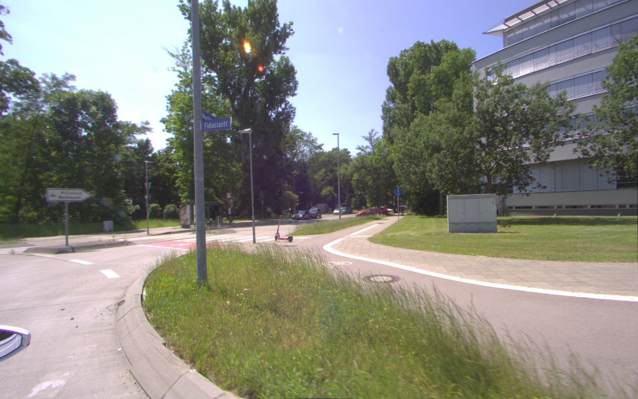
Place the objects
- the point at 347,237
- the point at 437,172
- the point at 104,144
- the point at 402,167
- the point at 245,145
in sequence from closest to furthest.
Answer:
the point at 347,237
the point at 437,172
the point at 104,144
the point at 402,167
the point at 245,145

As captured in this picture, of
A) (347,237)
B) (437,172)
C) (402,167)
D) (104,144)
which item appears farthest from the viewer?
(402,167)

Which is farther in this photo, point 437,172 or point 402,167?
point 402,167

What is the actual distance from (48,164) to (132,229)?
8.78 metres

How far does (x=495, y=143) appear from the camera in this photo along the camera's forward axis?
892 inches

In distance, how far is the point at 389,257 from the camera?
9.20 meters

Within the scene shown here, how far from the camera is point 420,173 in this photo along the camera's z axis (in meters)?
39.4

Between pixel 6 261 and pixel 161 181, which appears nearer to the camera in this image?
pixel 6 261

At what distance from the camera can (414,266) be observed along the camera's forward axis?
25.8ft

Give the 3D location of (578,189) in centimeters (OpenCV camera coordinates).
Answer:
(2223, -133, 2803)

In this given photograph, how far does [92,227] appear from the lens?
2601 cm

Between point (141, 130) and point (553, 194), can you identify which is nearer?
point (553, 194)

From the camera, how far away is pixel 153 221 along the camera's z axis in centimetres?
3201

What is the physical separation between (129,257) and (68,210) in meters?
24.6

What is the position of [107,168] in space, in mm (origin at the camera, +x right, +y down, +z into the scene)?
(-19412, -3300, 29876)

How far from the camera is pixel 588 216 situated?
27.4 metres

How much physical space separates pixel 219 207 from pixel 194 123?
51.7m

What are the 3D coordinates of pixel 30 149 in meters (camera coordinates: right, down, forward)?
(-25.05, -4.65, 28.31)

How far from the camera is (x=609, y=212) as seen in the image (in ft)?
86.7

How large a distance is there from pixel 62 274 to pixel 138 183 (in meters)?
42.4

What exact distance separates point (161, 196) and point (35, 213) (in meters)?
18.3

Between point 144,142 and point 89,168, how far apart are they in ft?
72.2

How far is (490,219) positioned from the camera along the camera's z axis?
47.1 feet
